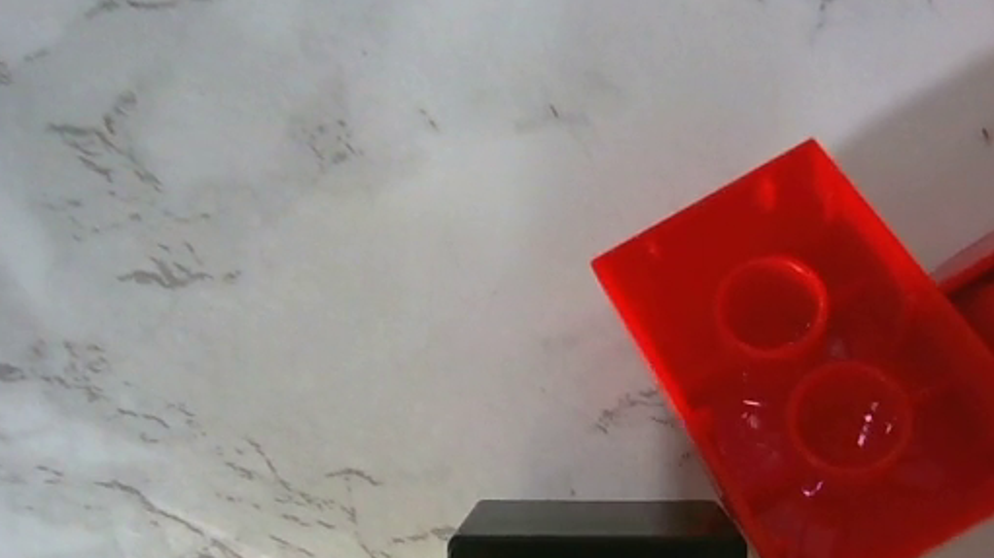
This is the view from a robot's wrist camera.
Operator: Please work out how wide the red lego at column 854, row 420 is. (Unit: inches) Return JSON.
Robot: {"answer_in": 1.2}
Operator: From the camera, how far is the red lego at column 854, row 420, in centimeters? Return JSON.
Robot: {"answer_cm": 8.2}
